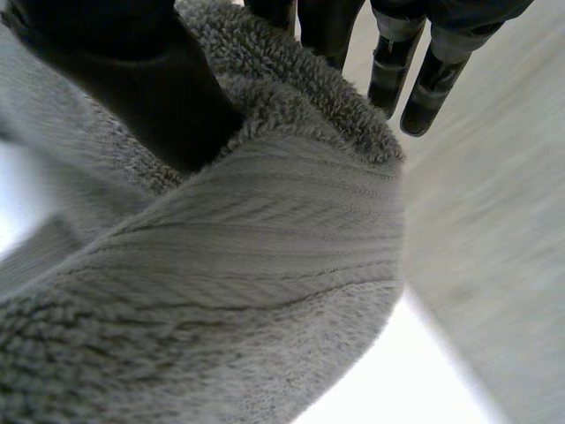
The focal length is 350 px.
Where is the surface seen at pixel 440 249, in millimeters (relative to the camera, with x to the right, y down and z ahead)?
(256, 64, 553)

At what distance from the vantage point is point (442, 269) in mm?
549

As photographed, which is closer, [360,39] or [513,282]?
[513,282]

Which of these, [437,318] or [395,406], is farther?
[437,318]

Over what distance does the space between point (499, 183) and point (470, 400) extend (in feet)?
1.04

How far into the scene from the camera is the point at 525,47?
493 mm

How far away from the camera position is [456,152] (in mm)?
545

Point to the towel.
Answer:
[229,291]

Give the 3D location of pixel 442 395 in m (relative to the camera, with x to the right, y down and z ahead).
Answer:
(0.219, 0.249, 0.462)

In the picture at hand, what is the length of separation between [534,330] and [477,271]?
0.330ft

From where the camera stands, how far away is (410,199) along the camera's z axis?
590 mm

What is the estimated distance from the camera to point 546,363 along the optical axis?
1.499 feet

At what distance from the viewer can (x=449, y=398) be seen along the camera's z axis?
0.47 m

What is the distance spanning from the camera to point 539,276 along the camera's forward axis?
467 millimetres

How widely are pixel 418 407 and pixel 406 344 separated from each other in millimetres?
89

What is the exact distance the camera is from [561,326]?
450 millimetres

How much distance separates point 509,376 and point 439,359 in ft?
0.30
